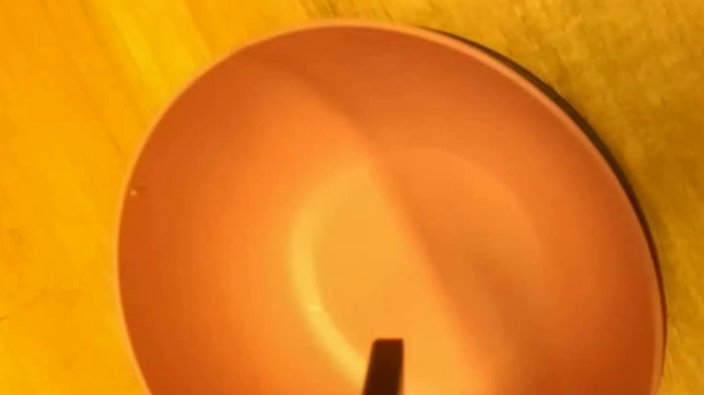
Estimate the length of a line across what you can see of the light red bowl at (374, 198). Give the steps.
Physical span ≈ 16.8 cm
Edge pixels: (126, 194), (662, 319)
Span in pixels = √((662 − 126)² + (319 − 194)²) = 550 px
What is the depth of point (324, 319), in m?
0.29
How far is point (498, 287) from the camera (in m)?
0.26
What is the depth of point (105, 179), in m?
0.32
